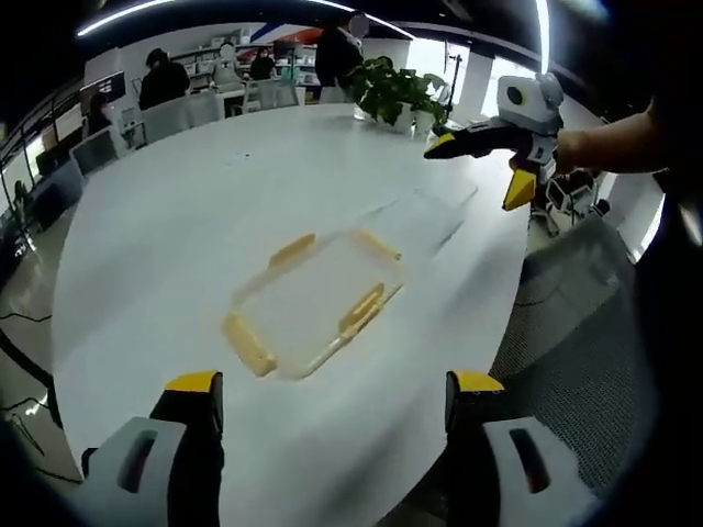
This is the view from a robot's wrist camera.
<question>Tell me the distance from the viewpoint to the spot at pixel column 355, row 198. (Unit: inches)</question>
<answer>14.6 in.</answer>
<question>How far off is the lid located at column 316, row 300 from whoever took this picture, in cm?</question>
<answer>It's roughly 22.8 cm from the lens.</answer>
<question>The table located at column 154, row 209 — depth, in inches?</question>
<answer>About 12.3 in.</answer>
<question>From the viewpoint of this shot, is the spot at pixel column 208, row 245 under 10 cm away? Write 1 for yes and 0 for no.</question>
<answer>0</answer>
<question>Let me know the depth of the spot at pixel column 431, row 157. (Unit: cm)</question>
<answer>I'd estimate 25.2 cm.</answer>
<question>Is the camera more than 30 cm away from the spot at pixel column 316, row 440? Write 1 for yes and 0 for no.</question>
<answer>0</answer>
